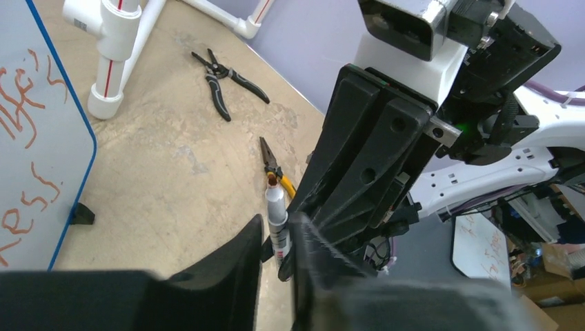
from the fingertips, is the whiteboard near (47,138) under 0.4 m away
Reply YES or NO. YES
